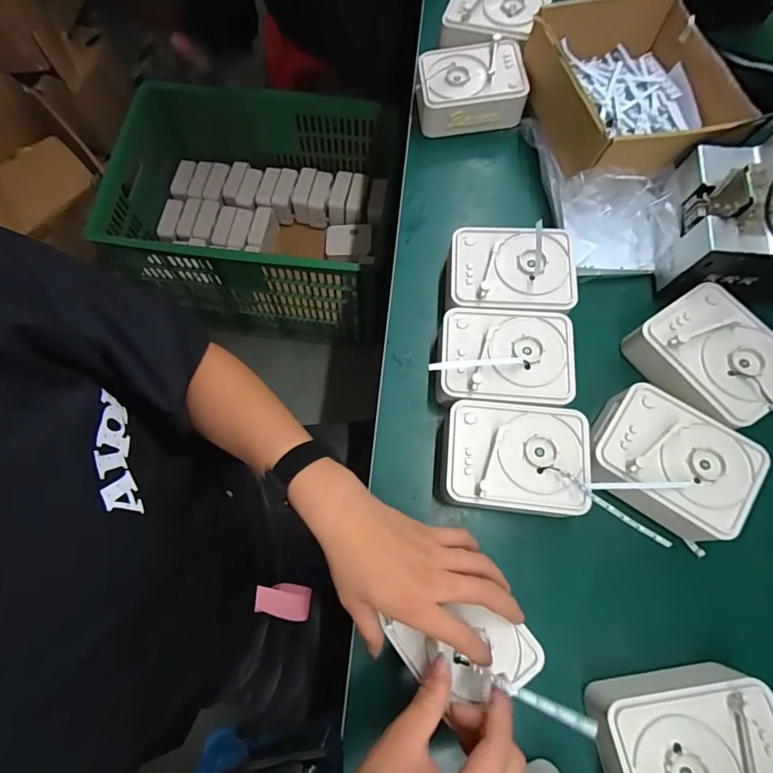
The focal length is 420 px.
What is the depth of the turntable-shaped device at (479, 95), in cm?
52.9
